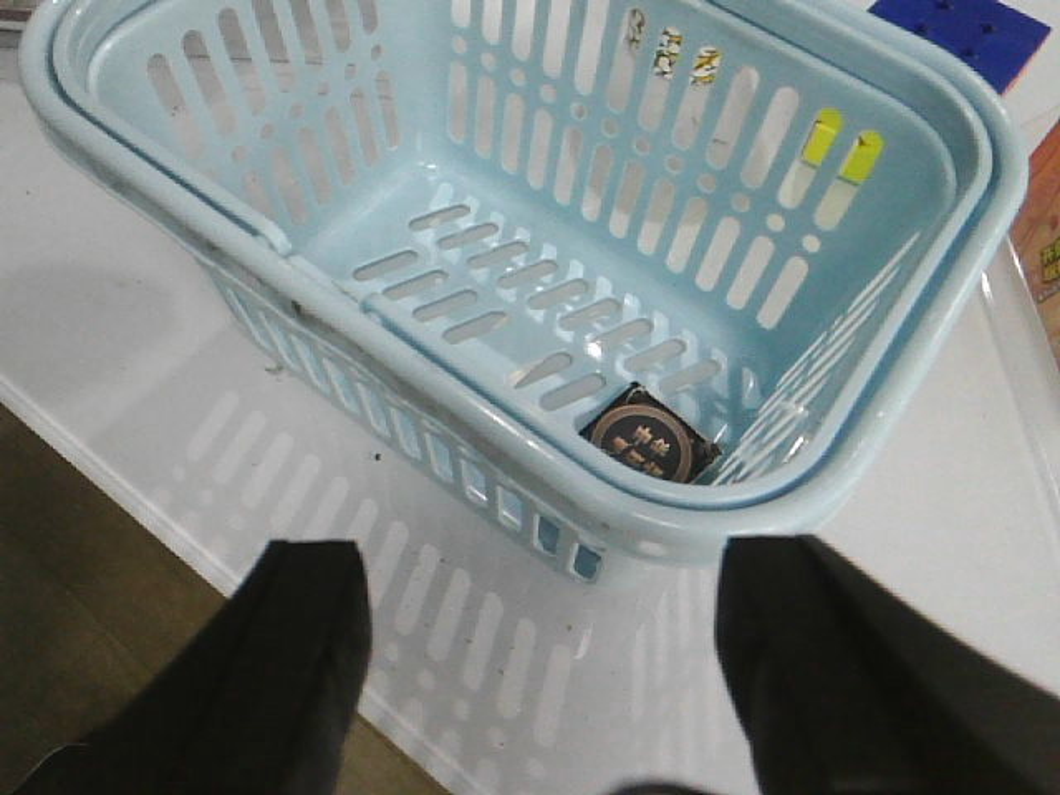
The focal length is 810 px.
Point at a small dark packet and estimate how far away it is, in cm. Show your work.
Position in the image: (638, 431)
Edges: (608, 408), (696, 476)
Size in the image = √((696 − 608)² + (476 − 408)²) = 111 px
True size ≈ 5.2 cm
Depth = focal length × true size ÷ size in the image = 810 × 5.2 ÷ 111 = 37.9 cm
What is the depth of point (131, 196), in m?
0.265
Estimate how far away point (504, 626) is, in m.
0.377
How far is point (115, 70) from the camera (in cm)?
29.9
